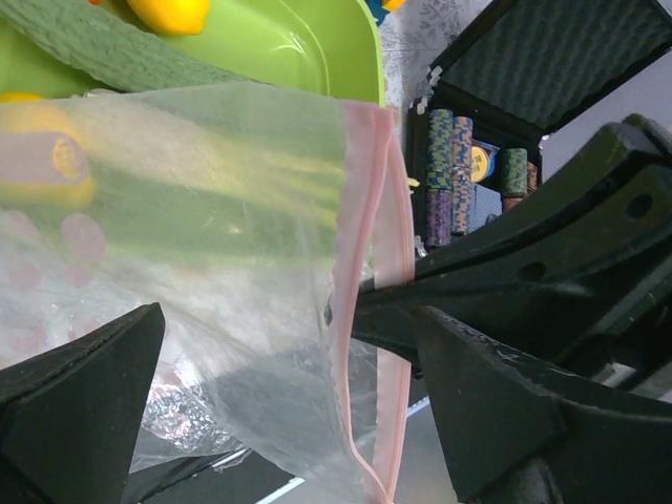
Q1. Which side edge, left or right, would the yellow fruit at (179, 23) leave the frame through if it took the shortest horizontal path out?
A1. Left.

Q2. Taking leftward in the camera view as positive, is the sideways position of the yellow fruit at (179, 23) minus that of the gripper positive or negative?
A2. Positive.

